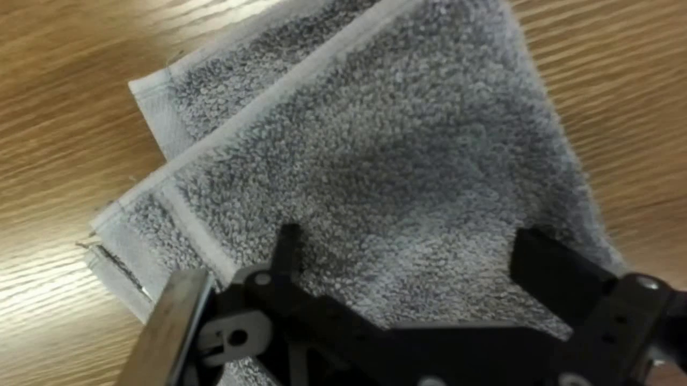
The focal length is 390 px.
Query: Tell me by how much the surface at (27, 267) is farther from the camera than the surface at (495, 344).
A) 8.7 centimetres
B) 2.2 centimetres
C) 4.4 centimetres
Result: A
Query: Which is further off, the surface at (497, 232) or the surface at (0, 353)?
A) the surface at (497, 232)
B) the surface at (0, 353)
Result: B
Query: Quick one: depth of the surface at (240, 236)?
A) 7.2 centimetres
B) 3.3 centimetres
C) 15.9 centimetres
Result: C
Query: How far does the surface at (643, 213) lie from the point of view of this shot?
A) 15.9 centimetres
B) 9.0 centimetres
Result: A
